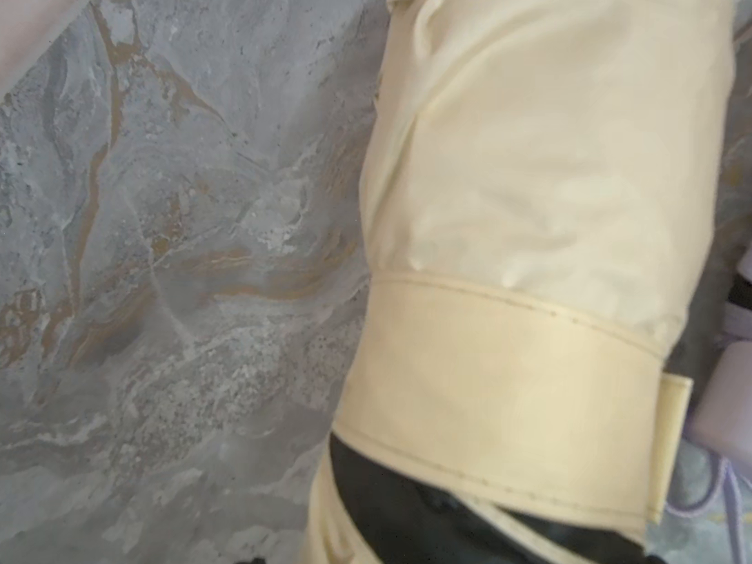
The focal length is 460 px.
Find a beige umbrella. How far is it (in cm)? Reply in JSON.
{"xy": [541, 177], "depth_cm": 7.5}
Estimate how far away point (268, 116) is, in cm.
14.8
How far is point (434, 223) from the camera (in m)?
0.08
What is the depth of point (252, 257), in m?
0.14
